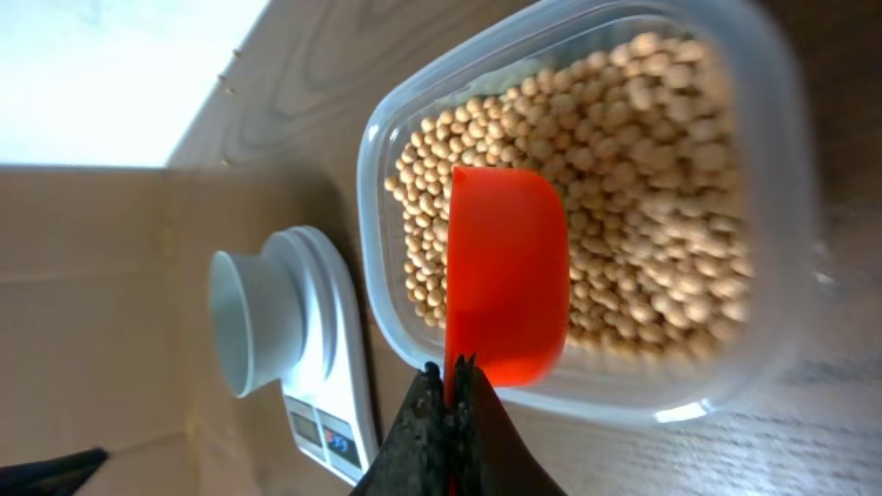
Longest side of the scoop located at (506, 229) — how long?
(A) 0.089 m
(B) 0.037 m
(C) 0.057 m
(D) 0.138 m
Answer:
(C)
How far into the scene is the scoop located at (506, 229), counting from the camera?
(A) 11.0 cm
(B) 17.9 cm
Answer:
(A)
